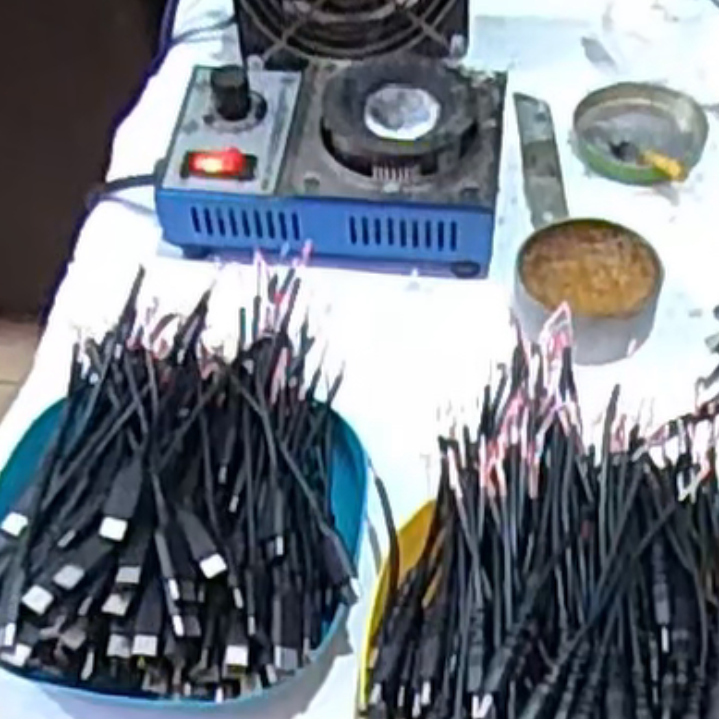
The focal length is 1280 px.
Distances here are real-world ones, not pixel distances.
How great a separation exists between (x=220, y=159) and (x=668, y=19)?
0.251m

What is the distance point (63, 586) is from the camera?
0.421 meters

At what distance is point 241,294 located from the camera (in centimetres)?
51.7

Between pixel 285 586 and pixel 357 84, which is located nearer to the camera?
pixel 285 586

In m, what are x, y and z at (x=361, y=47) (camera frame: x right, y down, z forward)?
(0.002, -0.160, 0.677)

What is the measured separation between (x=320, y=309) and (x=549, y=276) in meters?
0.115

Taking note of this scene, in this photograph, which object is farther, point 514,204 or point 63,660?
point 514,204

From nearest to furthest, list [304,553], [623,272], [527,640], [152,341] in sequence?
[527,640] → [304,553] → [152,341] → [623,272]

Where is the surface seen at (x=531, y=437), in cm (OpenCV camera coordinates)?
(6.1, 2.8, 45.4)

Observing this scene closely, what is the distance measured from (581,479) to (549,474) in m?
0.011

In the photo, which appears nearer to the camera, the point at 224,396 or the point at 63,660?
the point at 63,660

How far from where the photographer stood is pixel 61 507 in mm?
455

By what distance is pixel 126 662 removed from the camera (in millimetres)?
431

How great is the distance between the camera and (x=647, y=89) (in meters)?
0.658

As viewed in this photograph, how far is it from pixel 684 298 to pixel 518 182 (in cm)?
10.6

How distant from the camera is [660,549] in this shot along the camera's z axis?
1.418 feet

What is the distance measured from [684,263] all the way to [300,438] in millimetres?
217

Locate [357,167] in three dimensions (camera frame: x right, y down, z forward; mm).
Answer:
(0, -85, 580)

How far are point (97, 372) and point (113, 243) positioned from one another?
0.137 meters

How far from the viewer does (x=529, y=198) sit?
619 mm

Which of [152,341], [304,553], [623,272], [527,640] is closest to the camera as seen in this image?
[527,640]

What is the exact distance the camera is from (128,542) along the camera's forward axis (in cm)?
43.1

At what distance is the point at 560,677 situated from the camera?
39.6cm
